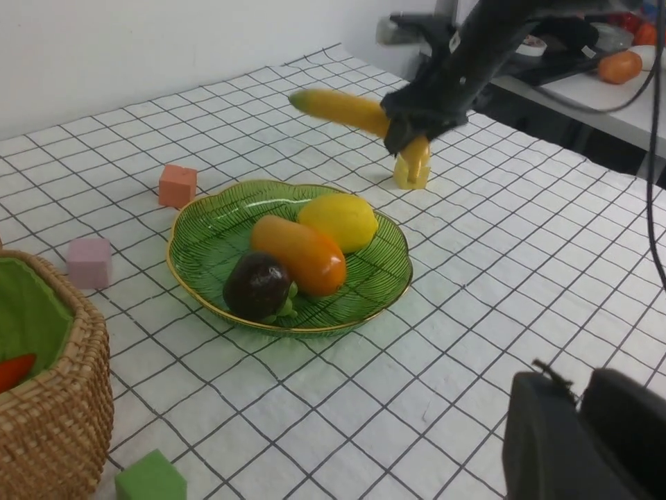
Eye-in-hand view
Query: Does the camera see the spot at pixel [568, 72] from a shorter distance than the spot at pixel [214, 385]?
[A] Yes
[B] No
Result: B
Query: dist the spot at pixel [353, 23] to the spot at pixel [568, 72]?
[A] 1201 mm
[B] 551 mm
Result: B
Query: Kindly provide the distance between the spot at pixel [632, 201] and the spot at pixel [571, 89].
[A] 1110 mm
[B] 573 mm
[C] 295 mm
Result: B
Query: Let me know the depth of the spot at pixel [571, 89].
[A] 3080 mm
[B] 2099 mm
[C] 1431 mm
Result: C
